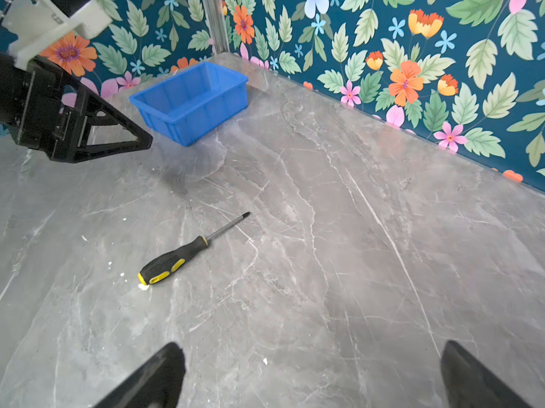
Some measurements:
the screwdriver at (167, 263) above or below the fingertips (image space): above
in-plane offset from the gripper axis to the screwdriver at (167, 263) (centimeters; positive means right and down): [-17, 12]
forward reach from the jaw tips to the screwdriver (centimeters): 20
